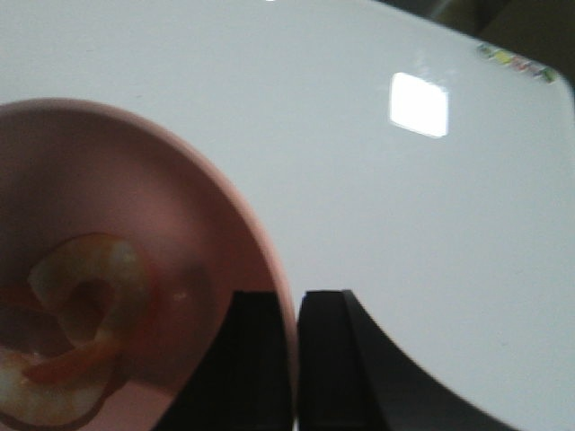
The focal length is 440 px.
<question>Checking: how far is the surface at (x=435, y=161) from my camera right now? Measure in m. Format: JSON</question>
<answer>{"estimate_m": 0.543}</answer>
<question>How far is the surface at (x=460, y=301) from where the picture was taken? Measure in m. Format: JSON</question>
<answer>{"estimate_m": 0.465}</answer>
<question>Tell me the distance from the camera to the surface at (x=360, y=292). Measure in m. Format: JSON</question>
<answer>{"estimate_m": 0.431}</answer>
<question>Answer this for the image: the surface at (x=218, y=35) closer to the camera than the surface at (x=203, y=250)? Format: JSON</question>
<answer>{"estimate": false}</answer>
<question>How far into the scene is the surface at (x=272, y=223), counting from the camera? Measure in m. Format: JSON</question>
<answer>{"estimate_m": 0.431}</answer>
<question>need distance the surface at (x=360, y=292) to the surface at (x=272, y=223)
Measure in m. Format: JSON</question>
<answer>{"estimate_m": 0.109}</answer>
<question>Between the surface at (x=218, y=35) and the surface at (x=460, y=301), how far is it? Measure in m. Format: JSON</question>
<answer>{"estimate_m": 0.397}</answer>
<question>The surface at (x=435, y=161) to the surface at (x=429, y=262), how far? Measure in m. Format: JSON</question>
<answer>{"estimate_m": 0.138}</answer>
